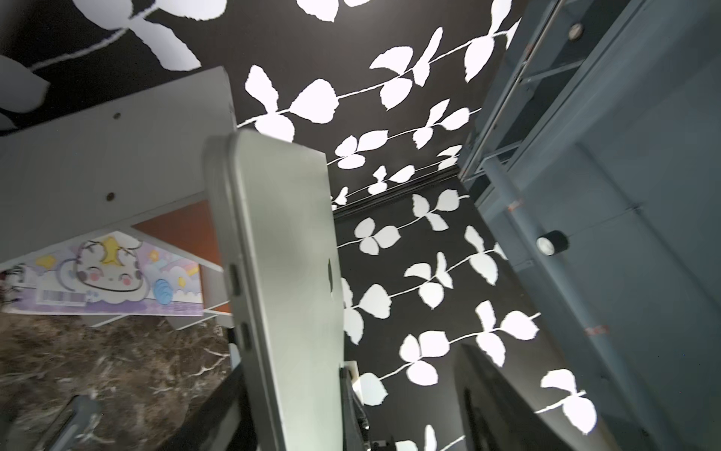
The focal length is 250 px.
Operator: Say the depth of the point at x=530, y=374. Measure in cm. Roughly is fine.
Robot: 72 cm
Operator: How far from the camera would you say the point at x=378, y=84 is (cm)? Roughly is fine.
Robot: 55 cm
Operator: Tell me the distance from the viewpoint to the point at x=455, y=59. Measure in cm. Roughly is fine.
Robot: 56 cm
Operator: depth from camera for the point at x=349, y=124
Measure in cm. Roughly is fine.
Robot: 61 cm
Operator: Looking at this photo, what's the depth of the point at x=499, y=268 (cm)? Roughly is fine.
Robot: 85 cm
